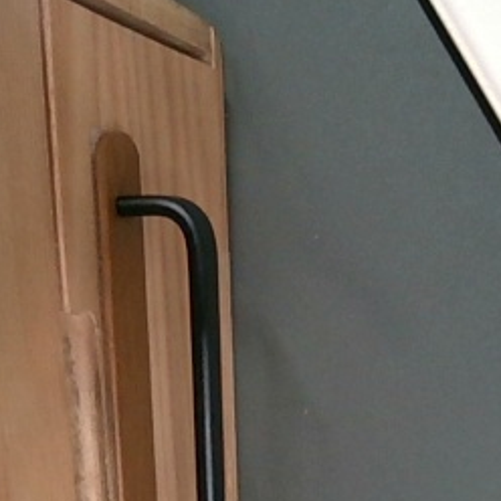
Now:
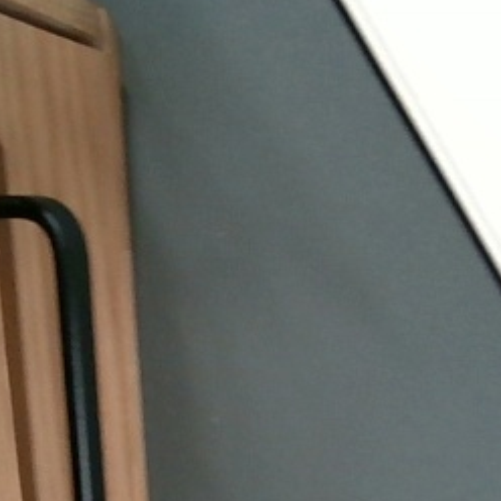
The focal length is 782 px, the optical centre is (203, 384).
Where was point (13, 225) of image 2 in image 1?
[144, 222]
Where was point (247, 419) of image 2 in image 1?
[336, 411]
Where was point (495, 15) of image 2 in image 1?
out of view
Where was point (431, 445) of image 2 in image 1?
out of view
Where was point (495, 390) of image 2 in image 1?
out of view
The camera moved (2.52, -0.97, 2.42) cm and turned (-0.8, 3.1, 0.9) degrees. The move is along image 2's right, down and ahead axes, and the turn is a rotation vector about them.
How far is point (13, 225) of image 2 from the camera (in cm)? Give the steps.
In image 1: (144, 222)
Lens distortion: small
Without the rotation = (144, 222) rotated by (0.8, -3.1, -0.9) degrees = (98, 211)
Shift in x = 98 - 13 = 85 px
Pixels from centre = 98 - 203 = -105 px
Depth = (focal length * move right - pixels from centre * move ahead) / shift = (782 * 2.52 - (-105) * 2.42) / 85 = (1970.64 - (-254.1)) / 85 = 2224.74 / 85 = 26.2 cm
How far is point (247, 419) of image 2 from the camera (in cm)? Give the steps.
In image 1: (336, 411)
Lens distortion: small
Without the rotation = (336, 411) rotated by (0.8, -3.1, -0.9) degrees = (293, 398)
Shift in x = 293 - 247 = 46 px
Pixels from centre = 293 - 203 = 90 px
Depth = (focal length * move right - pixels from centre * move ahead) / shift = (782 * 2.52 - 90 * 2.42) / 46 = (1970.64 - 217.8) / 46 = 1752.84 / 46 = 38.1 cm
